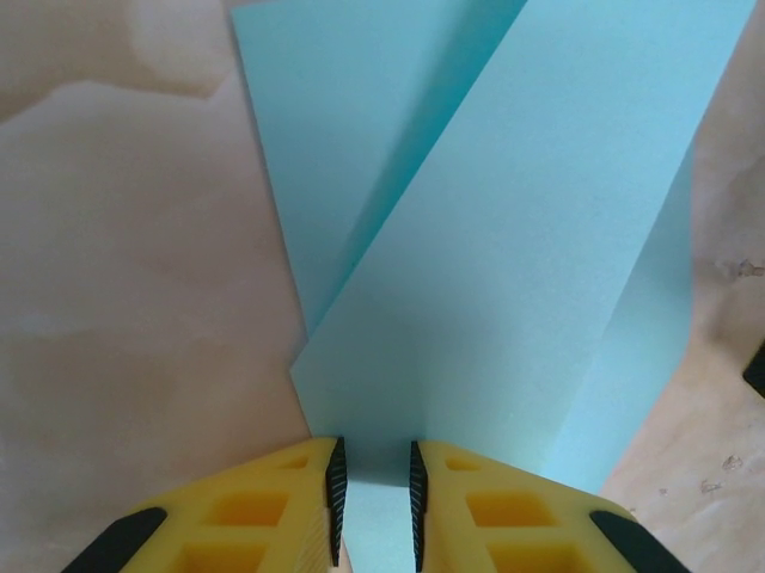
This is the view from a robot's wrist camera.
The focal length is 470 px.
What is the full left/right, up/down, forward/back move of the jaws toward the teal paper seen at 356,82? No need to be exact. 4 mm to the left; 69 mm up; 11 mm forward.
